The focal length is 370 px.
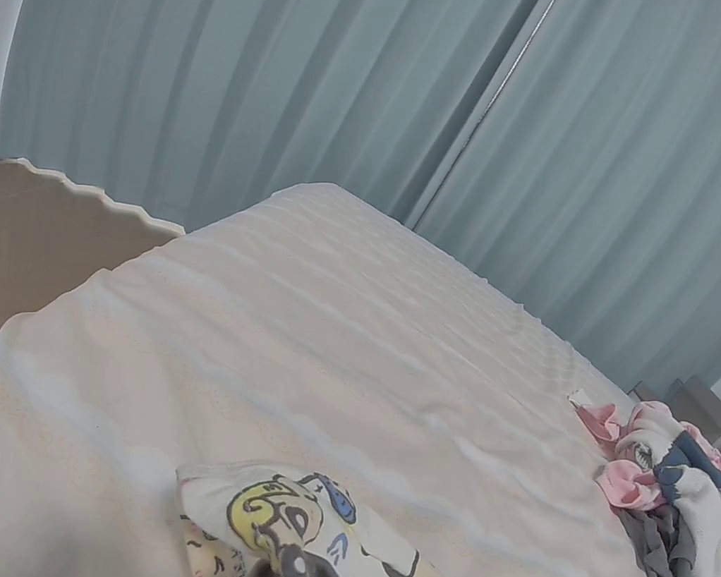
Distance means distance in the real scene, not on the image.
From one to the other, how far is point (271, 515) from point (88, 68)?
1.562m

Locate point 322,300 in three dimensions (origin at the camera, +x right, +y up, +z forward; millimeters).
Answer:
(-35, -11, 336)

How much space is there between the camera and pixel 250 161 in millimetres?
1175

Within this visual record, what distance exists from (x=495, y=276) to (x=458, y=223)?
8.77 inches

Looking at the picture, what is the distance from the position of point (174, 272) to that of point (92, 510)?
0.194m

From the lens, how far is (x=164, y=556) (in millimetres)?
91

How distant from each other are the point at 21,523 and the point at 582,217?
1.430 meters

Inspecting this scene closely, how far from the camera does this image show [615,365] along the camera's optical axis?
139.4 centimetres

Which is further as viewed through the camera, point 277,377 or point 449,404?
point 449,404

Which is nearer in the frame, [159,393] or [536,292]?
[159,393]

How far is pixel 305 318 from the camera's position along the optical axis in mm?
292

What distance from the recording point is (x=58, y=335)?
0.148m

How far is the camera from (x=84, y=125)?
109.3 centimetres

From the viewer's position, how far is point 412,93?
3.549 ft

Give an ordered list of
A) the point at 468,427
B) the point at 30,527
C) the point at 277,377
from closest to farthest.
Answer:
the point at 30,527
the point at 277,377
the point at 468,427

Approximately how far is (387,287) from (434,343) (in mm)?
108

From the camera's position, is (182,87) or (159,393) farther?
(182,87)

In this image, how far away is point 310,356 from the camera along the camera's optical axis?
246mm

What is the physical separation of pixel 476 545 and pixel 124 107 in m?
1.497

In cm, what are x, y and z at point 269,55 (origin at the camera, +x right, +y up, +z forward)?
(-24.9, 73.7, 105.2)

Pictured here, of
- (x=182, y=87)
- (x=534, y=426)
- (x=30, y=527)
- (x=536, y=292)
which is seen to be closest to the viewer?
(x=30, y=527)

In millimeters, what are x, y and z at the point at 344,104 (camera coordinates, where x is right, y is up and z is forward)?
(-34, 569, 1103)

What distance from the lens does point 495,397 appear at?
36.8 cm
